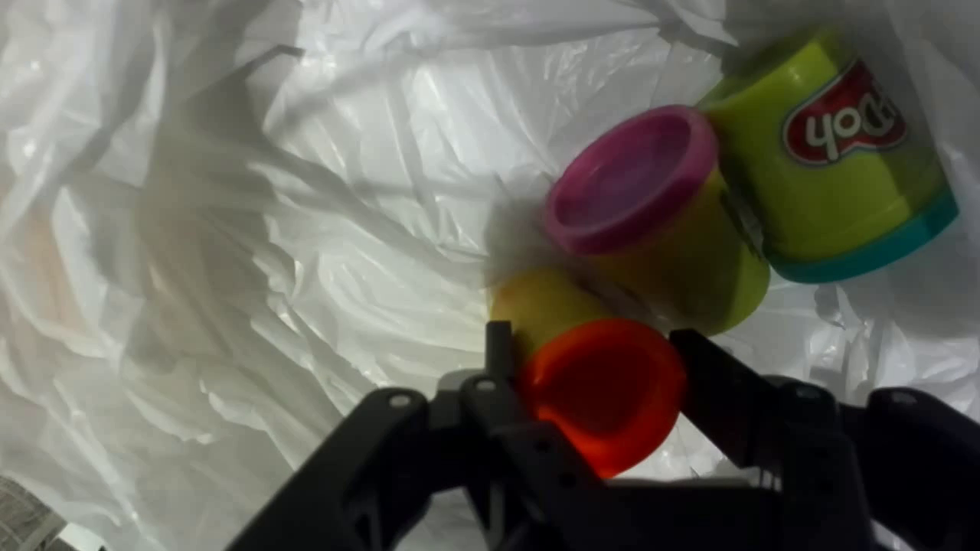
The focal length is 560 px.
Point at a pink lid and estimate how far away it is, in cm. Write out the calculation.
Position in the image: (628, 184)
Endpoints: (554, 240), (708, 122)
Size in the image = sqrt((708 - 554)**2 + (240 - 122)**2) = 194 px
Physical size ~ 5.0 cm
Distance from the camera = focal length * physical size / size in the image = 560 * 5.0 / 194 = 14.4 cm
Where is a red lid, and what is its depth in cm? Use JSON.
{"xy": [603, 379], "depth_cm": 14.6}
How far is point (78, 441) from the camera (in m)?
0.153
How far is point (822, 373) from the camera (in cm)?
20.1
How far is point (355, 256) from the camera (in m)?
0.191
